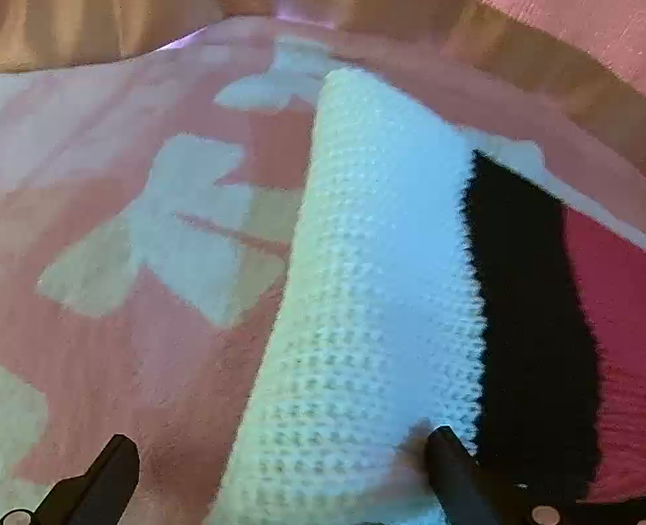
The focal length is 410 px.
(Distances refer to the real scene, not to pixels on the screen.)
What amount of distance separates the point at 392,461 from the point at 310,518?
0.02 metres

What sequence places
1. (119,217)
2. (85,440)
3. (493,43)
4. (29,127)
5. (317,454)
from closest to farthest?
1. (317,454)
2. (85,440)
3. (119,217)
4. (29,127)
5. (493,43)

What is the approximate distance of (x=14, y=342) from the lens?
0.12 metres

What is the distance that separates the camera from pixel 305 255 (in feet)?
0.38

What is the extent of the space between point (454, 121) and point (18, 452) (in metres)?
0.27

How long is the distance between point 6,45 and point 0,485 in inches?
11.13

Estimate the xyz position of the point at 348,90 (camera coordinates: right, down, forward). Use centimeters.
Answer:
(1.1, -6.5, 14.5)

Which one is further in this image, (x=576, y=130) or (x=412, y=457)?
(x=576, y=130)

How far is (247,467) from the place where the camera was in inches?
3.28

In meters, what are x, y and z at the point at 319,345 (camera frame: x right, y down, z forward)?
(-0.001, 0.020, 0.098)

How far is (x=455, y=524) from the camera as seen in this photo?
78 mm

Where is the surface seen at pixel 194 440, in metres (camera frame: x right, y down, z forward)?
(-0.039, 0.054, 0.111)

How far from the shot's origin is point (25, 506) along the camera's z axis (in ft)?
0.28

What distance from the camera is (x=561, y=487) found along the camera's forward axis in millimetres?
103

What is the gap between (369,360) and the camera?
0.10m

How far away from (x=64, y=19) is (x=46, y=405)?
9.67 inches

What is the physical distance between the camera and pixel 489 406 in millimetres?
114

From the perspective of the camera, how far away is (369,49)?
0.835 feet

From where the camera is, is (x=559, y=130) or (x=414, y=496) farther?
(x=559, y=130)

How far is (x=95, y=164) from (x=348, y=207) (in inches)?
5.09

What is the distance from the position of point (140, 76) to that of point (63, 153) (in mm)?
77

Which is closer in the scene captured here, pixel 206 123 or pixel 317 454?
pixel 317 454

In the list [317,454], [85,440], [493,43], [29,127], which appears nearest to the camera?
[317,454]
